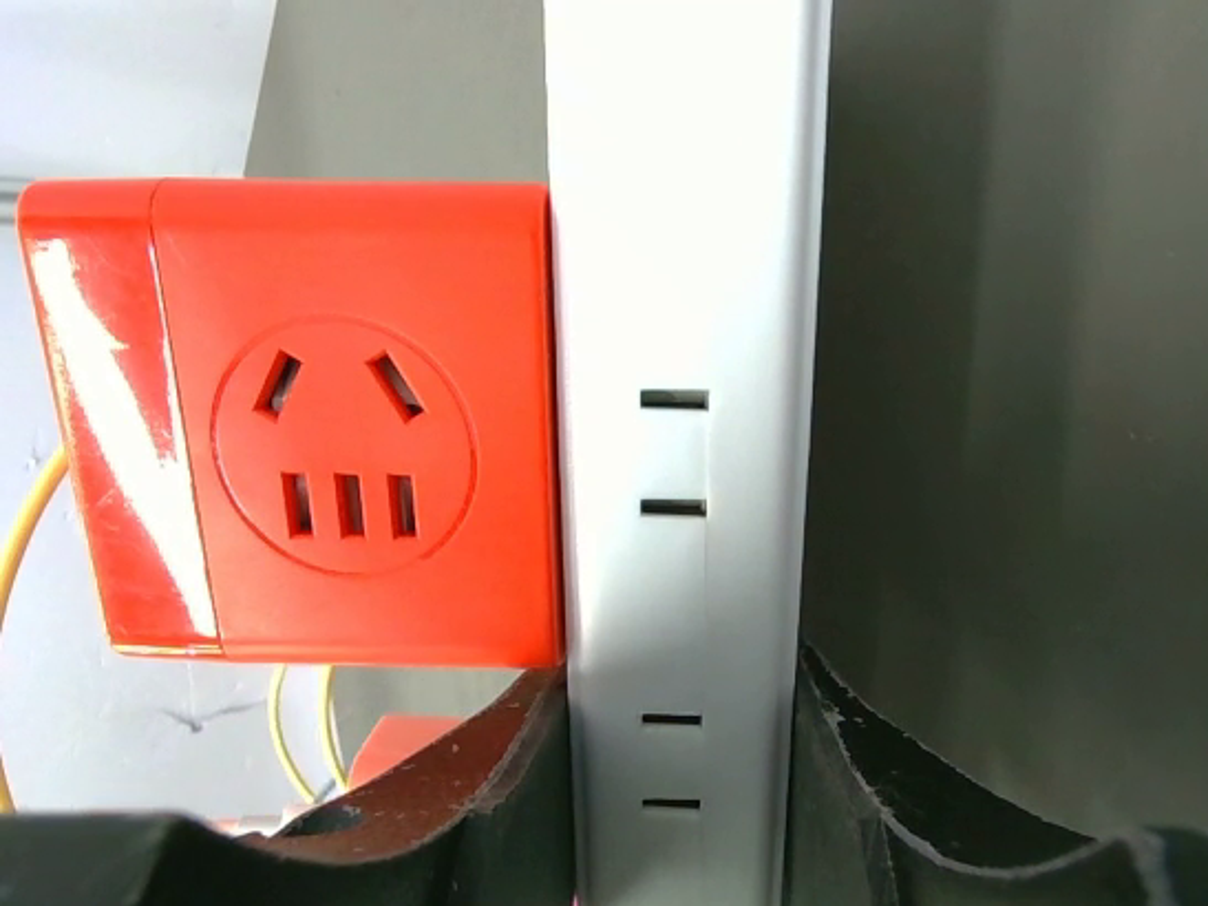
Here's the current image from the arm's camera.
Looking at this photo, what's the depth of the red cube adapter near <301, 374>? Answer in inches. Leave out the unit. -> 3.9
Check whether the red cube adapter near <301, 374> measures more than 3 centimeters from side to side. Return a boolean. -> true
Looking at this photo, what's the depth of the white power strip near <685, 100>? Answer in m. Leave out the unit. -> 0.090
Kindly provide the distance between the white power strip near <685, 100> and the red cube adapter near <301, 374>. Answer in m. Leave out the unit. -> 0.053
